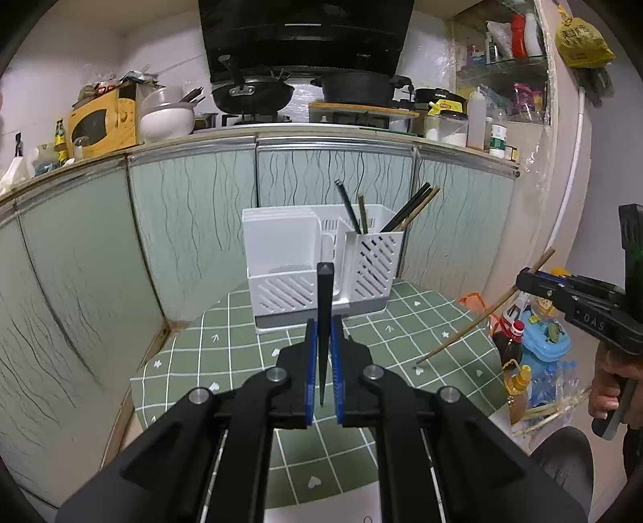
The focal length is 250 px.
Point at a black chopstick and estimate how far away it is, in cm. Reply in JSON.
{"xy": [338, 182], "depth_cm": 28.2}
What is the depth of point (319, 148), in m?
0.61
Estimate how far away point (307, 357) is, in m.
0.09
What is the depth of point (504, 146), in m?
0.63
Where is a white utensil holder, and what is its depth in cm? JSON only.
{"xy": [286, 242], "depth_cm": 34.5}
